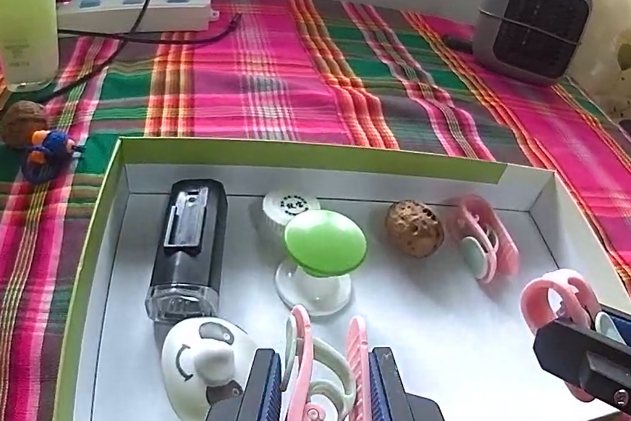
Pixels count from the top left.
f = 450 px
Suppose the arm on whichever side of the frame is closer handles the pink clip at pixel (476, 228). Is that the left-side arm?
no
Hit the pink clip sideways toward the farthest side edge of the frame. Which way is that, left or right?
left
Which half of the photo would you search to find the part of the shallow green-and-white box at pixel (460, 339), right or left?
right
